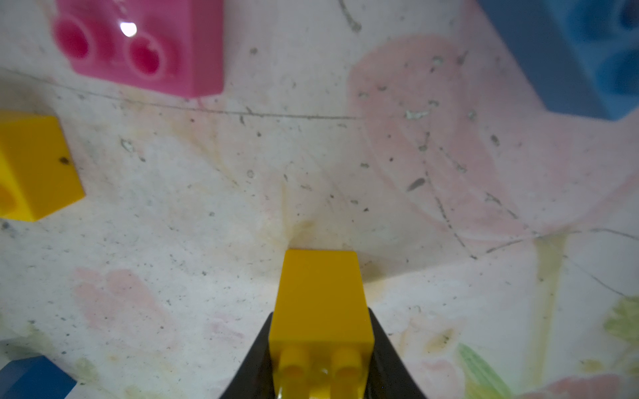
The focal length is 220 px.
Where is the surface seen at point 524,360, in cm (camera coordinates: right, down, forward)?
(11.9, 8.8, 12.8)

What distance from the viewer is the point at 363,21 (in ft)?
0.218

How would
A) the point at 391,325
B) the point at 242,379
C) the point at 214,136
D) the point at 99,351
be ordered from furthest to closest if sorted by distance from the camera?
the point at 99,351, the point at 391,325, the point at 214,136, the point at 242,379

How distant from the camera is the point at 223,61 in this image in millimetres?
72

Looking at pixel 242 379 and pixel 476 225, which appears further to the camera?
pixel 476 225

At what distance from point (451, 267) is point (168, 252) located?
0.133 meters

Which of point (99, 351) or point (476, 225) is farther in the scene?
point (99, 351)

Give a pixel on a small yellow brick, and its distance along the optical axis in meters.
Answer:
[321,297], 0.080 meters

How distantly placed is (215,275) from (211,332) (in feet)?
0.144

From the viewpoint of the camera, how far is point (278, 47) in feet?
0.229

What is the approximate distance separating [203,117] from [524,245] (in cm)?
13.8

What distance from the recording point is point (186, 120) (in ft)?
0.265

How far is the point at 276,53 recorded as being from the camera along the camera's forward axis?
7.1cm

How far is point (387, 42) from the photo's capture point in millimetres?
68

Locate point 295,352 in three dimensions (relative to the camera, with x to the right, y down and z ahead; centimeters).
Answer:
(-0.6, 4.3, 6.6)

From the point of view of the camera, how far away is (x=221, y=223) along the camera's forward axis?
0.324ft

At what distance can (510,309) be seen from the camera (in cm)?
11.2

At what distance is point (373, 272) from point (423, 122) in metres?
0.065
